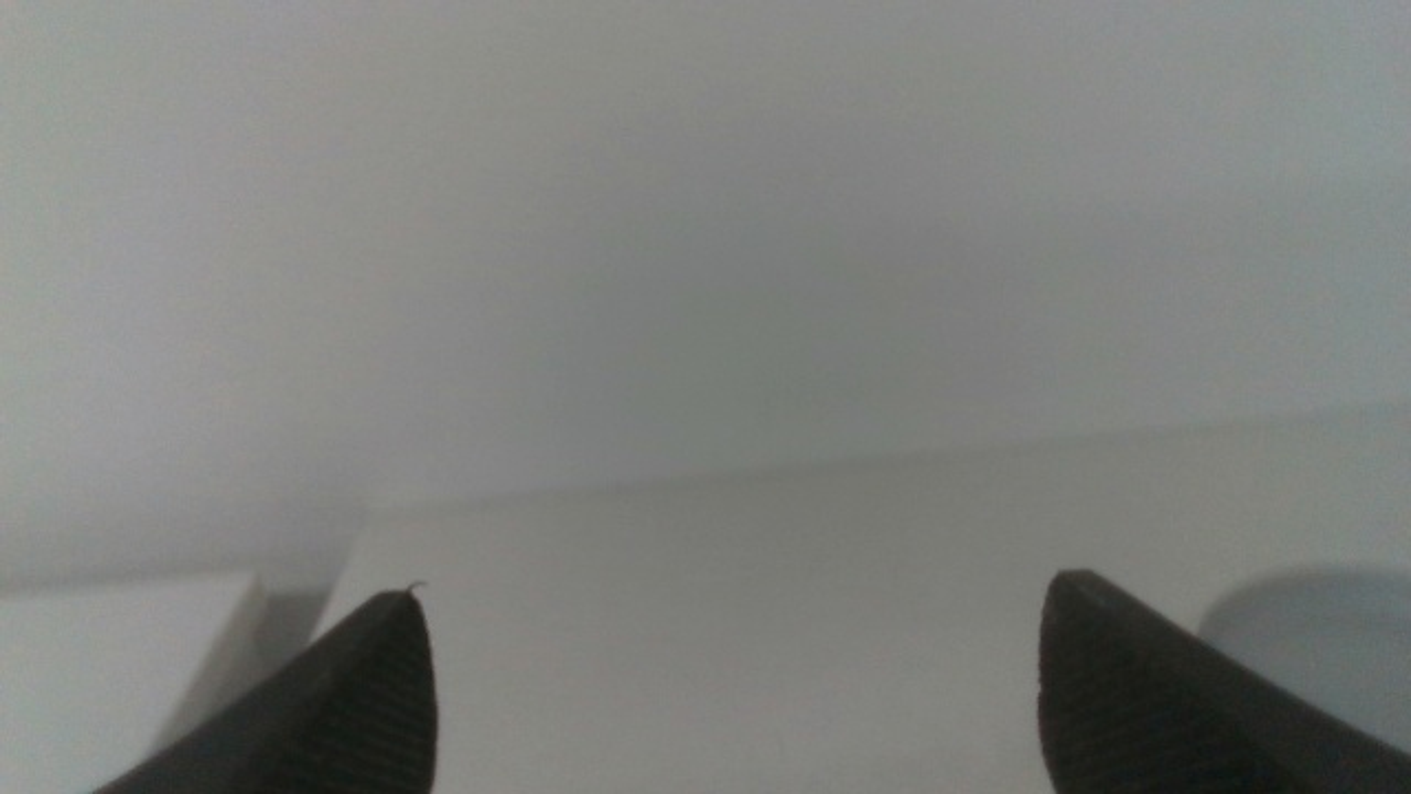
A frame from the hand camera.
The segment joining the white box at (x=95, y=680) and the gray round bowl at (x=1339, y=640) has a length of 66.9 centimetres.
